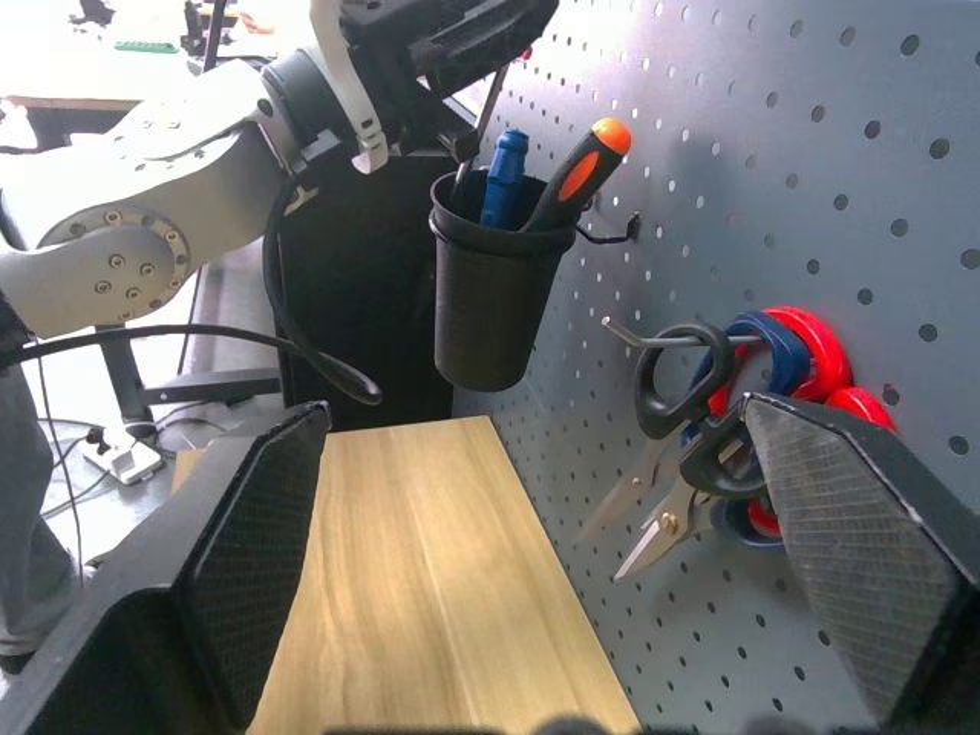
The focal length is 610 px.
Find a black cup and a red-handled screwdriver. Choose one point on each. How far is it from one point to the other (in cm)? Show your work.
Black cup: pixel (495, 274), depth ≈ 32.7 cm
Red-handled screwdriver: pixel (601, 152), depth ≈ 31.3 cm
Offset across the image ≈ 8.2 cm
Depth offset = 32.7 - 31.3 = 1.4 cm
Distance = sqrt(offset across the image^2 + depth offset^2) = sqrt(8.2^2 + 1.4^2) = 8.3 cm
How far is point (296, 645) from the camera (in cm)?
38.8
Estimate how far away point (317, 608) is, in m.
0.413
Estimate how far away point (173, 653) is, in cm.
6.2
